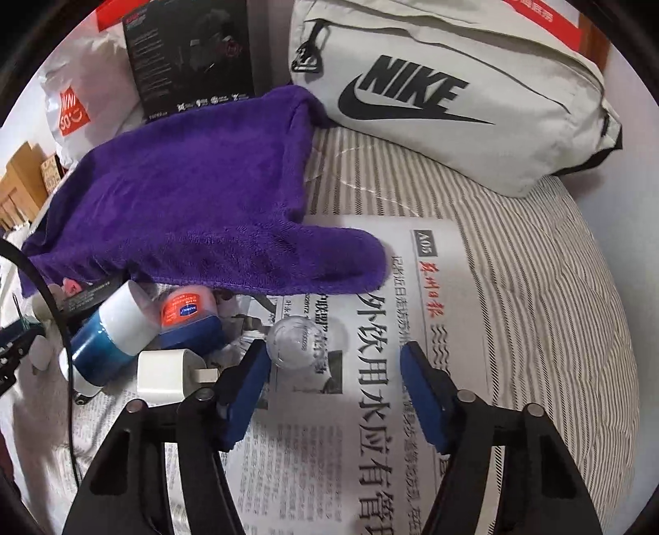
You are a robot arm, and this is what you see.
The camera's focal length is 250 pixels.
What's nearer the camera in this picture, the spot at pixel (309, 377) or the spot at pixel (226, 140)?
spot at pixel (309, 377)
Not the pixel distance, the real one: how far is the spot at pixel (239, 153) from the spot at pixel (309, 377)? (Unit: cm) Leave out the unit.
20.7
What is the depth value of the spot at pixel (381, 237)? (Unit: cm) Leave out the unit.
15.7
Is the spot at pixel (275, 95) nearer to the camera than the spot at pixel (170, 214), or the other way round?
spot at pixel (170, 214)
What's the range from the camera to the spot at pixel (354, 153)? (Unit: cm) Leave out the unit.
21.9
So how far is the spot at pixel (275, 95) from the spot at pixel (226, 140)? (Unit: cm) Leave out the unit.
7.3
